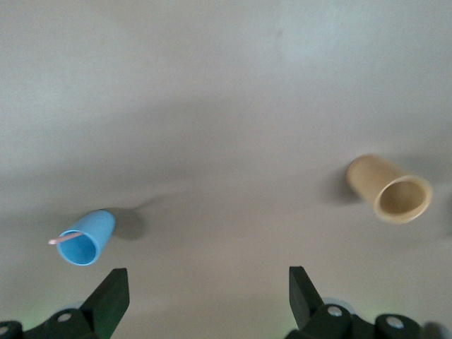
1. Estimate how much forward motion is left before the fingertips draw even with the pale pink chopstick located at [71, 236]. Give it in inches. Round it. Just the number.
13
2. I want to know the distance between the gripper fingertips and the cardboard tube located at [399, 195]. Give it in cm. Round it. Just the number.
44
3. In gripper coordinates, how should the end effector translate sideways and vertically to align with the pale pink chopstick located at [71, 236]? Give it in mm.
left 274; down 100
